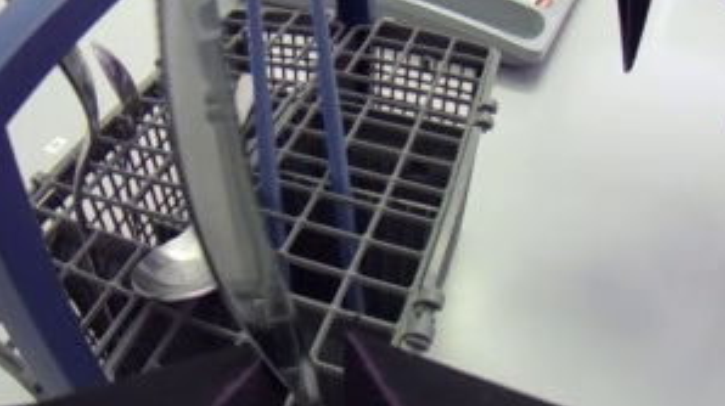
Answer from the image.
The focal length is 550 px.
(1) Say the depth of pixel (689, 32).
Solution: about 22.0 inches
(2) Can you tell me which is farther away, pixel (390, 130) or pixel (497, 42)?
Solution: pixel (497, 42)
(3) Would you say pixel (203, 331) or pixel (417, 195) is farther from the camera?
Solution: pixel (417, 195)
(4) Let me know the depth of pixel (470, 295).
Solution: about 11.8 inches
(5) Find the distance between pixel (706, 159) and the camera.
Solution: about 15.3 inches
